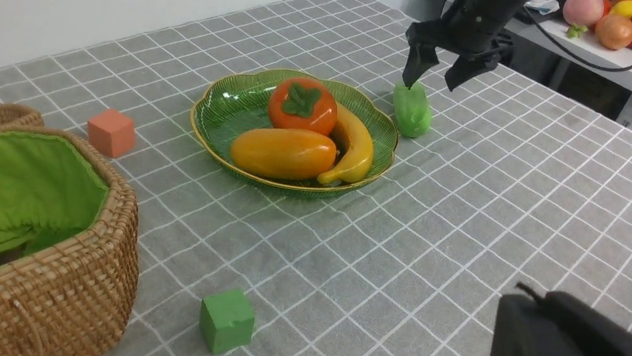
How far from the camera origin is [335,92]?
753mm

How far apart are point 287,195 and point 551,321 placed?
1.853 ft

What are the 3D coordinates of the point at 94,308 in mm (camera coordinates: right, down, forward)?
(-160, 94, 411)

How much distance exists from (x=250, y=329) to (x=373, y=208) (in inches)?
9.75

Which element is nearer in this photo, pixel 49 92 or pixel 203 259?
pixel 203 259

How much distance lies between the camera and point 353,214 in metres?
0.658

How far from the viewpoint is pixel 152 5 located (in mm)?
864

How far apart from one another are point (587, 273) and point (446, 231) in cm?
16.4

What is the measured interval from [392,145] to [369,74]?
274 millimetres

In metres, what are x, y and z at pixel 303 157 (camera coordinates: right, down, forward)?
(-0.013, -0.022, 0.623)

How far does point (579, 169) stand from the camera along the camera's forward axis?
2.752ft

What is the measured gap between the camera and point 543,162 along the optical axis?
833 millimetres

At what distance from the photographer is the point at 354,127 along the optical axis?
2.292 ft

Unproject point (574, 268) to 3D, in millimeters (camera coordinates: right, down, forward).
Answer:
(297, 103, 659)

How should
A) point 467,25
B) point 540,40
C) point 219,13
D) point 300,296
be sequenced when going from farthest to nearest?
1. point 540,40
2. point 219,13
3. point 467,25
4. point 300,296

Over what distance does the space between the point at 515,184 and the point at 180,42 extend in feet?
1.801

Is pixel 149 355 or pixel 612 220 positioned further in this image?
pixel 612 220

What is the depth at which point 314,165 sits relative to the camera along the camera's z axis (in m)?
0.629

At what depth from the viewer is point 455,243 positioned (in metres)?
0.655

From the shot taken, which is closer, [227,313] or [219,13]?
[227,313]

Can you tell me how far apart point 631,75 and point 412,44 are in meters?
0.669

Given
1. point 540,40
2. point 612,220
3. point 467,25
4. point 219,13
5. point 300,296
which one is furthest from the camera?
point 540,40

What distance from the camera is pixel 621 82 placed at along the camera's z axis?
115.6 cm
